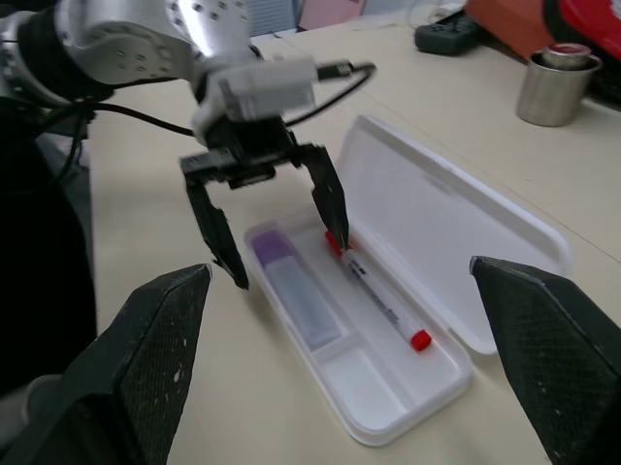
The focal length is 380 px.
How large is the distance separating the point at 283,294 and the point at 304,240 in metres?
0.059

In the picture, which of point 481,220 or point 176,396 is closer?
point 176,396

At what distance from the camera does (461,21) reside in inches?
26.28

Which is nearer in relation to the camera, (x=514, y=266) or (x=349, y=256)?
(x=514, y=266)

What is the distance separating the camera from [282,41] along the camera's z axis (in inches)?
30.12

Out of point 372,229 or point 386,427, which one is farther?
point 372,229

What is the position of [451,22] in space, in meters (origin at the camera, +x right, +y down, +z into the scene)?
(0.260, -0.374, 0.672)

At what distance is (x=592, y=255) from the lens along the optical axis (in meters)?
0.309

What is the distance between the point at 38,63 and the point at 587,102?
2.007ft

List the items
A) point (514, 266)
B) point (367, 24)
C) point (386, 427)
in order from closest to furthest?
point (514, 266), point (386, 427), point (367, 24)

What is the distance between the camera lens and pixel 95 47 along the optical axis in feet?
0.808

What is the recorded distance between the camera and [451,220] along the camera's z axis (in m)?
0.246

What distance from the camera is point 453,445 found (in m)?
0.211

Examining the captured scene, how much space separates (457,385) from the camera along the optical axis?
0.767 ft

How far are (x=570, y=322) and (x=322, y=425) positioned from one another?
190 mm

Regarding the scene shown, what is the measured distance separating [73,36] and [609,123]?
56.2cm

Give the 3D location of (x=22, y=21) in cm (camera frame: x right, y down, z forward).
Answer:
(-19.8, -14.8, 26.6)

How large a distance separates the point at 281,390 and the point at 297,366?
0.062 feet

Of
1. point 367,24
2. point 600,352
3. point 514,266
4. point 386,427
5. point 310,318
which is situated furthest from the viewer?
point 367,24

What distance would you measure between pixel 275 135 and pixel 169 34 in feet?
0.302

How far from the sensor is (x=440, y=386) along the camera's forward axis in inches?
9.27

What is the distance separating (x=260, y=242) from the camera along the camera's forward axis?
1.080 feet

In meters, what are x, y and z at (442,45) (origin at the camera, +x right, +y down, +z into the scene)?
(0.231, -0.316, 0.637)
